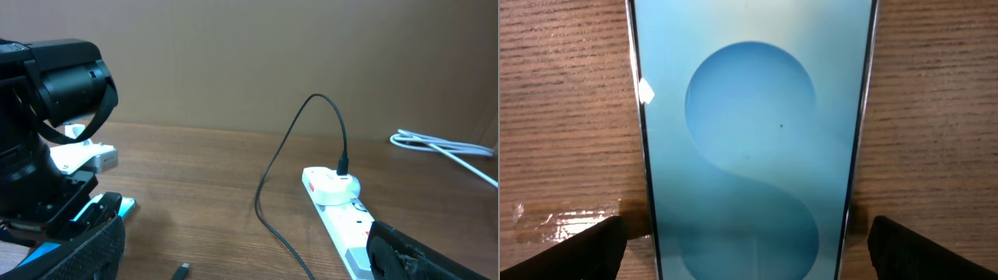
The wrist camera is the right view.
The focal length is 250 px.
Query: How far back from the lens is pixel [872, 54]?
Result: 8.2 centimetres
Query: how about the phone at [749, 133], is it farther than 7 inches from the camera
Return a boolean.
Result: false
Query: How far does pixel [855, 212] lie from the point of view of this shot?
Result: 9.9 centimetres
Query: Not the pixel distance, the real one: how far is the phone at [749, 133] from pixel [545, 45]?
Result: 7.2 centimetres
